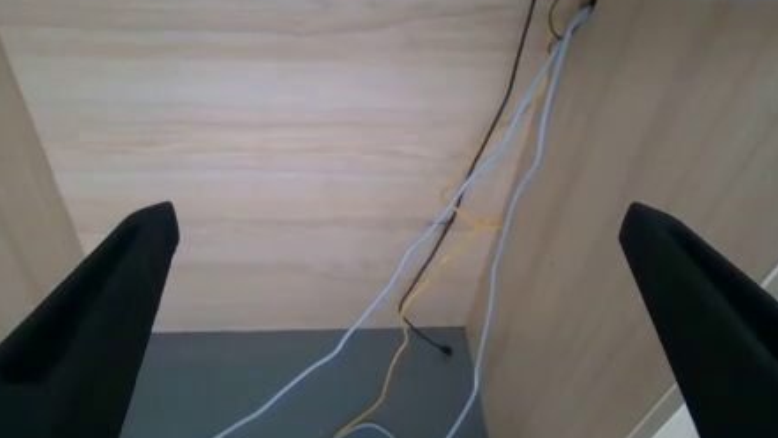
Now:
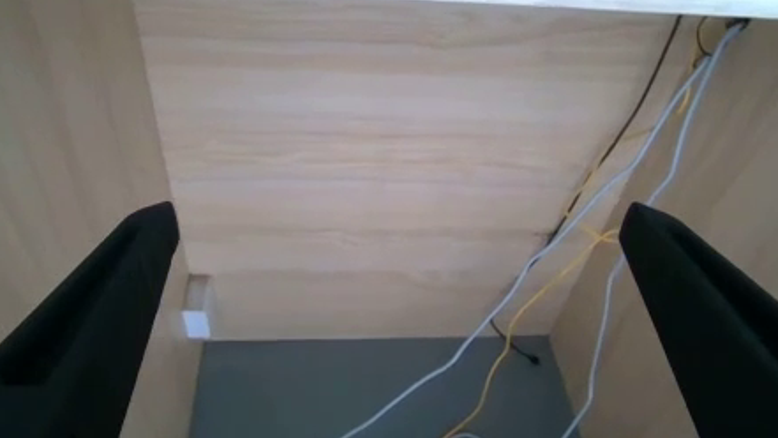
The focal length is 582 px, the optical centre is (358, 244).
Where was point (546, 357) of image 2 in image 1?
[459, 348]
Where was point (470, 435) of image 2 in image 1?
[372, 425]
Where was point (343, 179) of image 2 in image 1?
[226, 168]
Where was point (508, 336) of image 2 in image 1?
[420, 327]
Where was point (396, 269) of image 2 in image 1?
[296, 259]
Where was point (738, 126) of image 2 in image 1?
[586, 109]
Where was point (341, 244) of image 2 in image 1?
[236, 234]
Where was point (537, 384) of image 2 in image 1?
[444, 373]
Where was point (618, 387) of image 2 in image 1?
[509, 375]
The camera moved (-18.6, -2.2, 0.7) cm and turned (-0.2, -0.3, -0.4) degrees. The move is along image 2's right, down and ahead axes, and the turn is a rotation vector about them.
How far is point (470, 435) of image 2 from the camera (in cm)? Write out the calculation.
Same point in image 1: (372, 425)
Lens distortion: small
Without the rotation = (372, 425) rotated by (0.2, 0.3, 0.4) degrees = (374, 423)
Disparity in x = 374 - 470 = -96 px
Pixels from centre = 374 - 358 = 16 px
Depth = (focal length · move right - pixels from centre · move ahead) / disparity = (582 · (-18.6) - 16 · 0.7) / (-96) = (-10825.2 - 11.2) / (-96) = -10836.4 / (-96) = 112.9 cm
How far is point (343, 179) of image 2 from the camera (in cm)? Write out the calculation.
Same point in image 1: (226, 168)
Lens distortion: small
Without the rotation = (226, 168) rotated by (0.2, 0.3, 0.4) degrees = (230, 165)
Disparity in x = 230 - 343 = -113 px
Pixels from centre = 230 - 358 = -128 px
Depth = (focal length · move right - pixels from centre · move ahead) / disparity = (582 · (-18.6) - (-128) · 0.7) / (-113) = (-10825.2 - (-89.6)) / (-113) = -10735.6 / (-113) = 95.0 cm
